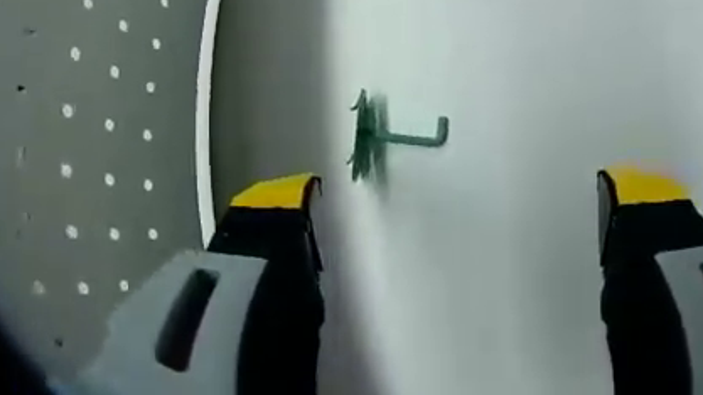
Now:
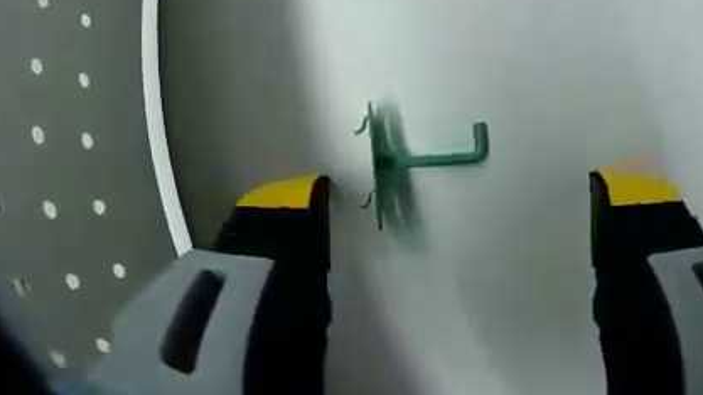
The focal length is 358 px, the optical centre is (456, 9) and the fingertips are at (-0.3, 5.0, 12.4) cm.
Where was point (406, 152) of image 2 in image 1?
[386, 130]
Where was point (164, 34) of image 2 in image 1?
[218, 53]
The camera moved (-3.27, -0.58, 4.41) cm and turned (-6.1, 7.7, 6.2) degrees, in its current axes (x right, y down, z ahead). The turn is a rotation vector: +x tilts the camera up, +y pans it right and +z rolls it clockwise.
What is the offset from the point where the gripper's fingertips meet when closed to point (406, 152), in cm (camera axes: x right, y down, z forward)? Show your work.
Same point in image 1: (386, 130)
Lens distortion: small
With the camera's turn undone = (386, 130) rotated by (6.1, -7.7, -6.2) degrees = (349, 102)
Shift in x = 349 - 406 = -57 px
Pixels from centre = 349 - 456 = -107 px
Depth = (focal length · move right - pixels from centre · move ahead) / shift = (358 · (-3.27) - (-107) · 4.41) / (-57) = (-1170.66 - (-471.87)) / (-57) = -698.79 / (-57) = 12.3 cm
Right of the camera ≈ -1.8 cm
Down from the camera ≈ 5.2 cm
Offset = (right, down, depth) - fingertips = (-1.8, 5.2, 12.3) - (-0.3, 5.0, 12.4) = (-1.5, 0.2, -0.1) cm
Would the fingertips close on that exact spot? yes
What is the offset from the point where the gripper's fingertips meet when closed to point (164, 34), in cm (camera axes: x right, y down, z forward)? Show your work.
Same point in image 1: (218, 53)
Lens distortion: too large to triangulate
Depth by eye ≈ 13.6 cm
Right of the camera ≈ -14.8 cm
Down from the camera ≈ 1.2 cm
Offset = (right, down, depth) - fingertips = (-14.8, 1.2, 13.6) - (-0.3, 5.0, 12.4) = (-14.5, -3.8, 1.2) cm
Would the fingertips close on that exact spot? no
